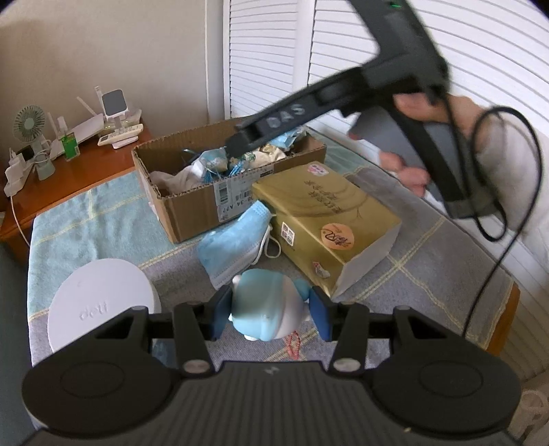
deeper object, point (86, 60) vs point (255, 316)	point (86, 60)
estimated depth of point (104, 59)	55.6cm
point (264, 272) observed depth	13.6cm
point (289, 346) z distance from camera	20.4cm
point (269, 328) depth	12.6cm
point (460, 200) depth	14.9cm
